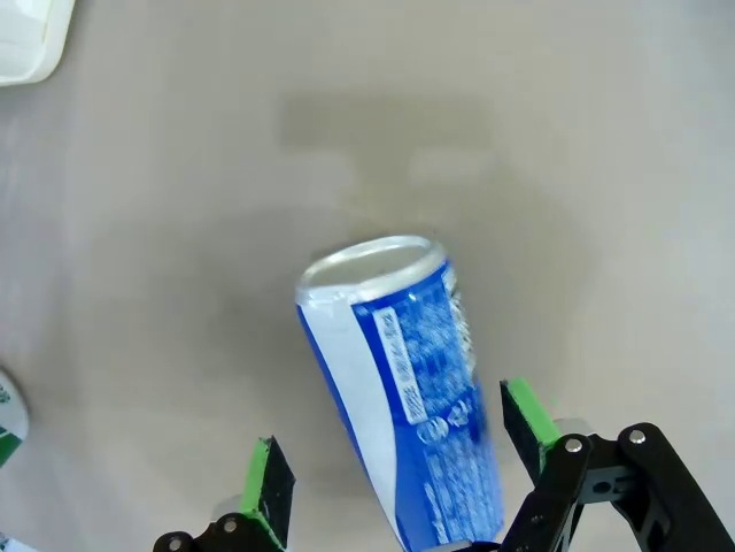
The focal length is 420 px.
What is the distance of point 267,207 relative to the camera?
0.14m

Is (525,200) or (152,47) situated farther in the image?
(525,200)

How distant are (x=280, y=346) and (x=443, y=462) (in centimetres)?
7.4

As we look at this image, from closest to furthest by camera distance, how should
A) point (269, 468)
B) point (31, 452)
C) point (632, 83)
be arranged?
1. point (269, 468)
2. point (632, 83)
3. point (31, 452)

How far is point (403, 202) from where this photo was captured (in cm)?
14.6

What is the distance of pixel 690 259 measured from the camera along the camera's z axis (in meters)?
0.17

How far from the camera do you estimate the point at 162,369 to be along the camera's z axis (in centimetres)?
15.7

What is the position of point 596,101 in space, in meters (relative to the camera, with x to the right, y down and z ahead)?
(0.097, -0.075, 0.139)

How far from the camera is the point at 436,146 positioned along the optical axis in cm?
14.1

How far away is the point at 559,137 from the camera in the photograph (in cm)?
14.3

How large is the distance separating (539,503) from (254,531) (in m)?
0.06

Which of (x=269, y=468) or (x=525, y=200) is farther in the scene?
(x=525, y=200)

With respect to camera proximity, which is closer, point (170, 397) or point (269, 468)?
point (269, 468)

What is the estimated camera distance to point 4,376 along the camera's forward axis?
151 mm

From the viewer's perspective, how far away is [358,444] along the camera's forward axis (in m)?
0.13

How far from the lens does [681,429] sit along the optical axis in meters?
0.20

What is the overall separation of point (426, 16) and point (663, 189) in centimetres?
13.0

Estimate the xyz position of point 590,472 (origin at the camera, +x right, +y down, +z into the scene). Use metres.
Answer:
(0.053, 0.042, 0.078)

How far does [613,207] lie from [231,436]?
0.635 ft

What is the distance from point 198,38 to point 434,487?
0.18 meters

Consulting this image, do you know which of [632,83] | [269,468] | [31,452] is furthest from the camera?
[31,452]

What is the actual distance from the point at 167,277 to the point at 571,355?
17.6 centimetres

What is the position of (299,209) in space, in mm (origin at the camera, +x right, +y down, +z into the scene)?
(-21, -26, 143)
